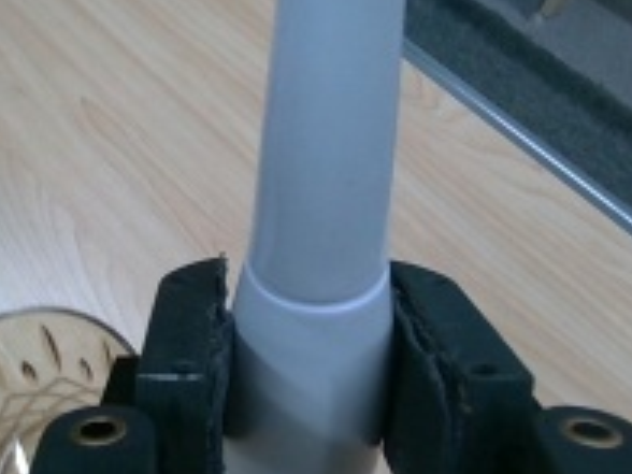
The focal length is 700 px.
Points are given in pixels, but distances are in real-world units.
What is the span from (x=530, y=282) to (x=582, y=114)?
1.049 metres

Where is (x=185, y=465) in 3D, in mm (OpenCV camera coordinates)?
(-14, 25, 74)

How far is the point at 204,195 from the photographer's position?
1.268ft

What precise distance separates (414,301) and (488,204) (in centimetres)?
33.5

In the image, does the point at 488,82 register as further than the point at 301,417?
Yes

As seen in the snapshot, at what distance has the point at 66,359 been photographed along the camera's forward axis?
0.845ft

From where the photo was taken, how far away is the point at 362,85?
7.4 centimetres

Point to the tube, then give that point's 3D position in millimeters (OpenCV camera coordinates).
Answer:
(330, 130), at (1, -11, 75)

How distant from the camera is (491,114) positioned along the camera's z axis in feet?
4.332

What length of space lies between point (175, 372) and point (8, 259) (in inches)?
12.11

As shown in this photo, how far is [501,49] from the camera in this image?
1.404 metres

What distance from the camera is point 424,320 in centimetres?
8.9

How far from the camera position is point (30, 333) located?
23.7cm

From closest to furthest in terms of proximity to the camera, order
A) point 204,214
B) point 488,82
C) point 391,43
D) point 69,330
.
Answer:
point 391,43, point 69,330, point 204,214, point 488,82

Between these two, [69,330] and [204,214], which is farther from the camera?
[204,214]

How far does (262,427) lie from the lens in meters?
0.090

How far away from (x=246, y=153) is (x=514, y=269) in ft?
0.533

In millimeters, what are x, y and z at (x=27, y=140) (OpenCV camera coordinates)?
(-164, -55, 385)

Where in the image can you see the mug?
[1, 407]
